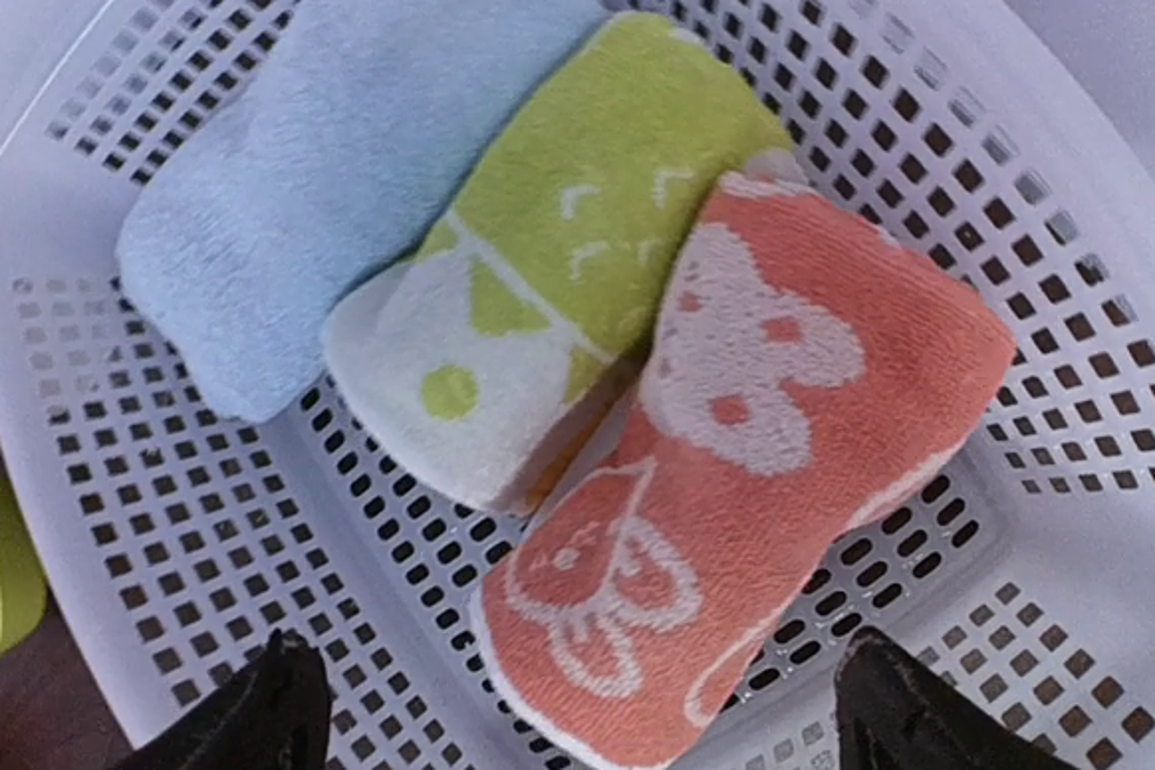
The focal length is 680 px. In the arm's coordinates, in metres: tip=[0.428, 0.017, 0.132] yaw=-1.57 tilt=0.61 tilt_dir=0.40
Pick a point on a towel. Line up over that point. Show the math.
Towel: at (316, 181)
Where the gripper would land: (631, 603)
Offset right in the image ≈ -0.092 m
Offset up in the image ≈ 0.107 m
Image right, in the arm's axes = (cos(yaw), sin(yaw)) = (cos(-1.57), sin(-1.57)) = (0.001, -1.000)
Image up, in the arm's axes = (-sin(yaw), cos(yaw)) = (1.000, 0.001)
Move = offset right × image right + offset up × image up = -0.092 × (0.001, -1.000) + 0.107 × (1.000, 0.001) = (0.107, 0.092) m
Goal = tip + move = (0.428, 0.017) + (0.107, 0.092) = (0.535, 0.109) m
Length of the move = √(0.107² + 0.092²) = 0.141 m
Lined up before the move (within 0.02 m)? 0.141 ≥ 0.02, so no
